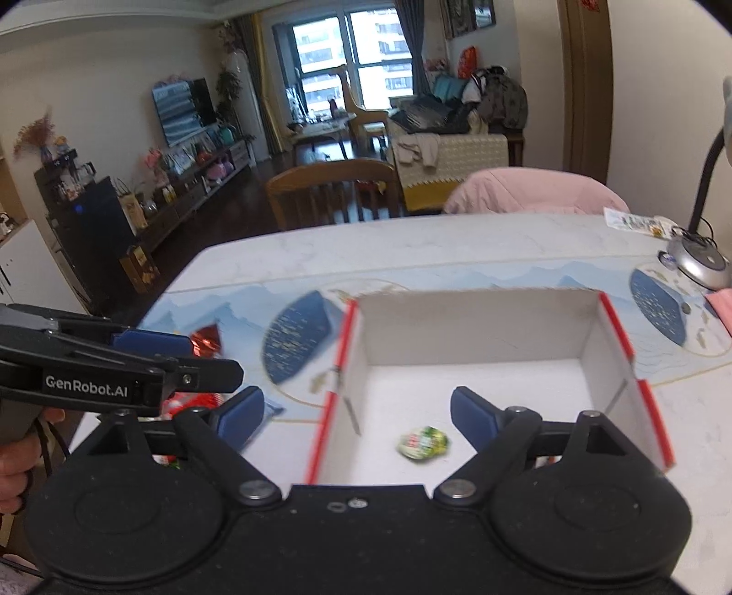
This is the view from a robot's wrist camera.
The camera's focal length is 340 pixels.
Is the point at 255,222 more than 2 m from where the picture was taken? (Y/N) Y
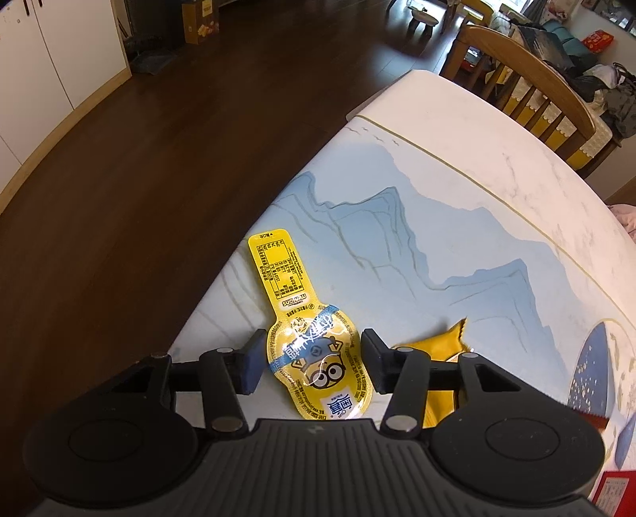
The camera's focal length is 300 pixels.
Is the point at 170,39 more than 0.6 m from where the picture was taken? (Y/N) Y
